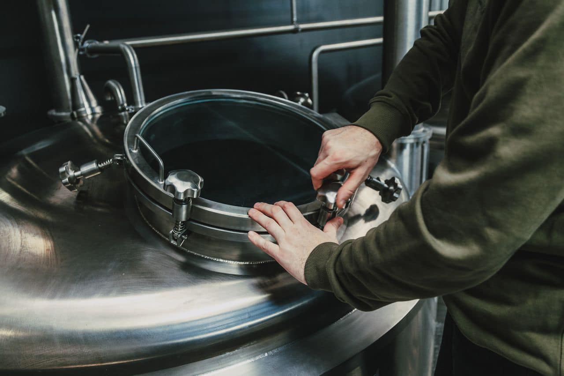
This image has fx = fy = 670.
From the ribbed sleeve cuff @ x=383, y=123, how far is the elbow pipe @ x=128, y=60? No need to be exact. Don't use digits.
Sixty-three centimetres
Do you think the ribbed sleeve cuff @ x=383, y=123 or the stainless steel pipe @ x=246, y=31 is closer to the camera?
The ribbed sleeve cuff
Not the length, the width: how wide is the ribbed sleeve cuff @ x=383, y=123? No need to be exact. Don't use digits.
Seven centimetres
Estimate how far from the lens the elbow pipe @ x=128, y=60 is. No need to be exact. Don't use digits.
One hundred forty-seven centimetres
